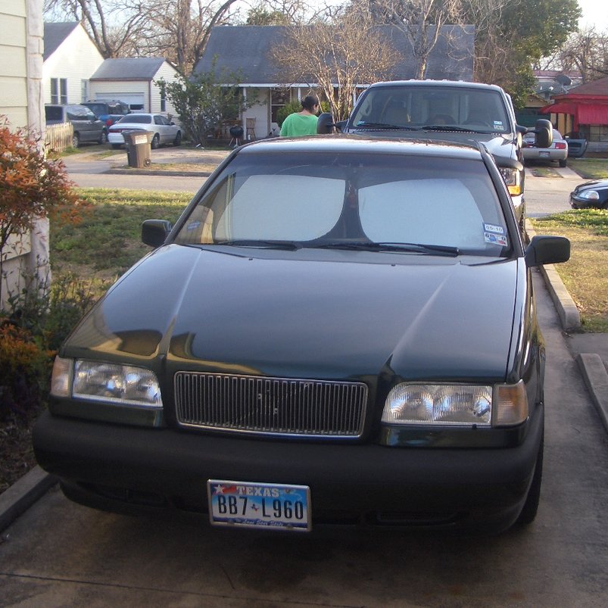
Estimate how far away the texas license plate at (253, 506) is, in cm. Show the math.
Opposite edges: (208, 502), (311, 509)
Real span ≈ 30.7 cm
Span in the image = √((311 − 208)² + (509 − 502)²) = 103 px
Focal length ≈ 920 px
Distance from the camera = focal length × real span ÷ span in the image = 920 × 30.7 ÷ 103 = 274.2 cm
